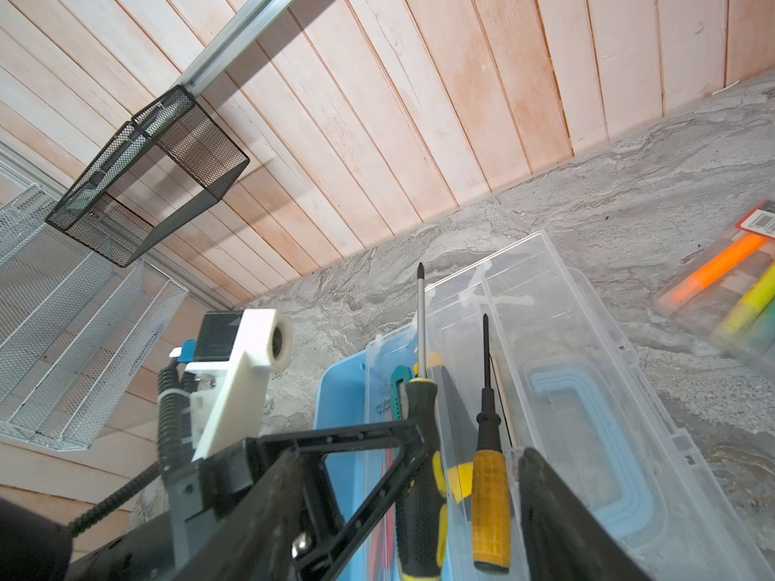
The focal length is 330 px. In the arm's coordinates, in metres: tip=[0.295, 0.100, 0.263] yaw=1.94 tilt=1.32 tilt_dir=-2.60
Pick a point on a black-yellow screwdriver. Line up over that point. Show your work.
Black-yellow screwdriver: pixel (421, 504)
Spot straight below the gripper: (586, 573)
Gap right in the picture ≈ -0.033 m
Gap up in the picture ≈ 0.009 m
Picture right, in the arm's axes = (cos(yaw), sin(yaw)) = (cos(1.94), sin(1.94)) = (-0.361, 0.933)
Picture up, in the arm's axes = (-sin(yaw), cos(yaw)) = (-0.933, -0.361)
Move = gap right * picture right + gap up * picture up = -0.033 * (-0.361, 0.933) + 0.009 * (-0.933, -0.361) = (0.004, -0.034) m
New position = tip + move = (0.295, 0.100) + (0.004, -0.034) = (0.299, 0.066) m
Length of the move = sqrt(0.004^2 + (-0.034)^2) = 0.034 m
Already lined up (within 0.02 m)? 0.034 >= 0.02, so no
